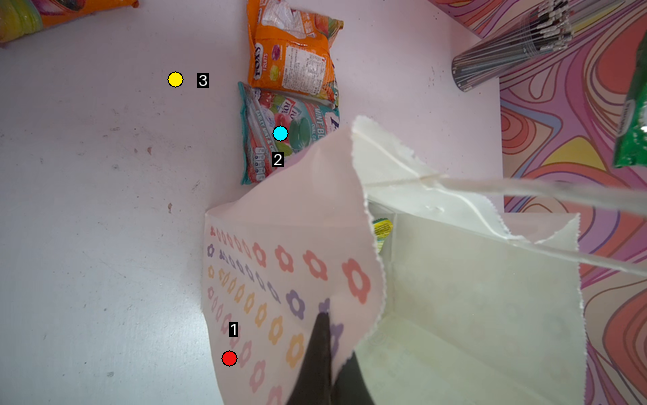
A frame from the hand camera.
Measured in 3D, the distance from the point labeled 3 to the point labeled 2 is 13 centimetres.
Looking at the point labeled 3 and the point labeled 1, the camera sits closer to the point labeled 1.
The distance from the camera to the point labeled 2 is 30 centimetres.
